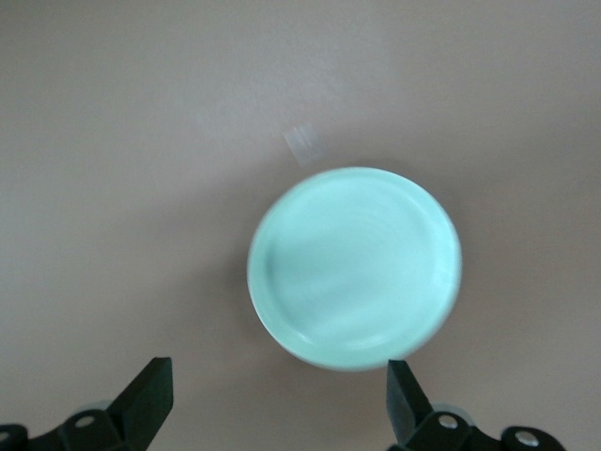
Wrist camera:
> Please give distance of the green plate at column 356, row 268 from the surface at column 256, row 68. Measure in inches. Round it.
~7 inches
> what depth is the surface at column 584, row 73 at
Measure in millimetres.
~294 millimetres
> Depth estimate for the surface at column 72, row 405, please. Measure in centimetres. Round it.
~34 centimetres
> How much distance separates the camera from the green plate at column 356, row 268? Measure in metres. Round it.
~0.32 metres
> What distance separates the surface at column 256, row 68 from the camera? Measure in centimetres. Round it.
~28 centimetres
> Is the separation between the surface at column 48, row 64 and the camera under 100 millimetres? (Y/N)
N
